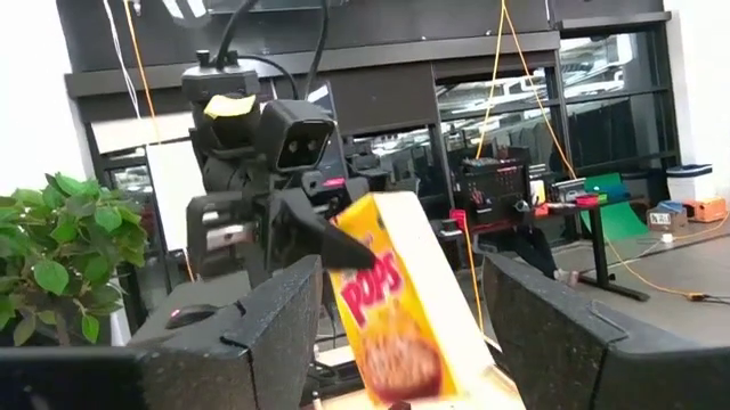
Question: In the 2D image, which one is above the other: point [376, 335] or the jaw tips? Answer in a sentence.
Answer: In the 2D image, the jaw tips are above point [376, 335].

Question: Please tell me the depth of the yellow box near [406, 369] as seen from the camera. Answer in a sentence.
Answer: It's roughly 0.216 m from the lens.

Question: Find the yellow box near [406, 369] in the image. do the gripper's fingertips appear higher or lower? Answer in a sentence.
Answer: The gripper's fingertips are higher in the image.

